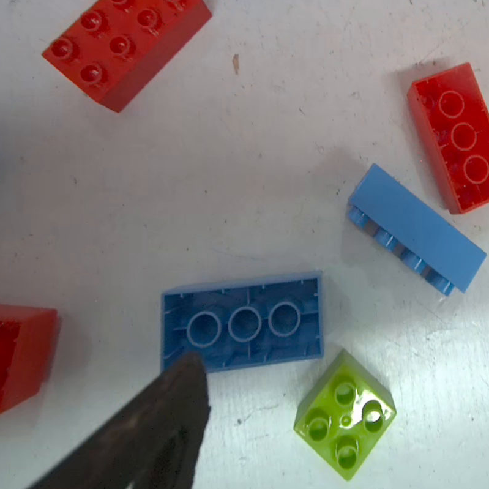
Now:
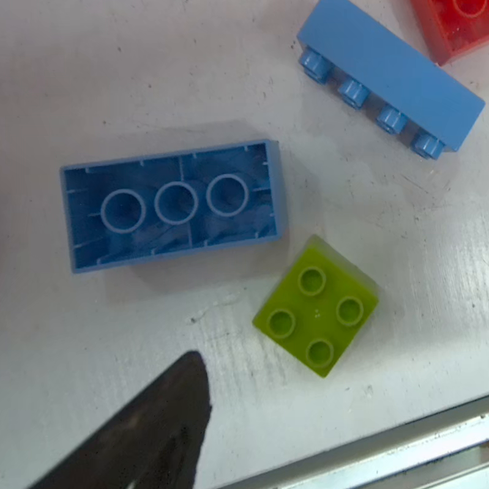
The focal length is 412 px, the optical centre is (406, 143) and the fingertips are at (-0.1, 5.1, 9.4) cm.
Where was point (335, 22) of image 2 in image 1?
[376, 190]
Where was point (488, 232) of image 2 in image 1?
[486, 353]
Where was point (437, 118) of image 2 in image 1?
[449, 265]
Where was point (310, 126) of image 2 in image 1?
[347, 258]
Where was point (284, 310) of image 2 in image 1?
[321, 419]
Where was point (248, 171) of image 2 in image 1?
[300, 299]
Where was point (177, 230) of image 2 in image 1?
[241, 345]
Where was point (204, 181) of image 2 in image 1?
[267, 307]
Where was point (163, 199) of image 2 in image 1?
[234, 320]
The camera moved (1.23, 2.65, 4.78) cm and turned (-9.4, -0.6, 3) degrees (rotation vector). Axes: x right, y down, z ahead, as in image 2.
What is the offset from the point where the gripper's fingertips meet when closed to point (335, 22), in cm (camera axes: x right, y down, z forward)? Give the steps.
Same point in image 1: (376, 190)
Lens distortion: small, but non-square pixels can throw off triangulation
Depth ≈ 13.3 cm
Right of the camera ≈ -2.3 cm
Down from the camera ≈ -3.6 cm
From the fingertips = (right, down, depth) − fingertips = (-2.3, -3.6, 13.3) − (-0.1, 5.1, 9.4) = (-2.2, -8.7, 3.9) cm
If I closed now, would that point be between the fingertips? no
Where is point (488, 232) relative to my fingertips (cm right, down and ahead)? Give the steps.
Same point in image 1: (486, 353)
Lens distortion: small, but non-square pixels can throw off triangulation
Depth ≈ 17.1 cm
Right of the camera ≈ 3.4 cm
Down from the camera ≈ 3.4 cm
From the fingertips = (right, down, depth) − fingertips = (3.4, 3.4, 17.1) − (-0.1, 5.1, 9.4) = (3.5, -1.7, 7.7) cm
If I closed now, would that point be between the fingertips? no
